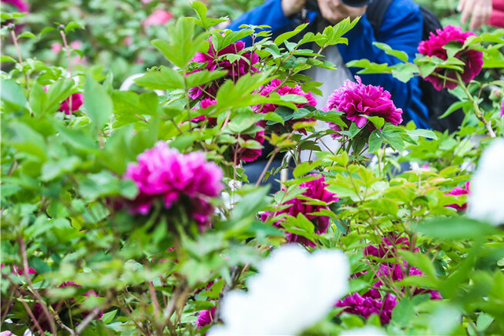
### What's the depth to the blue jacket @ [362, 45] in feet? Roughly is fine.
approximately 8 feet

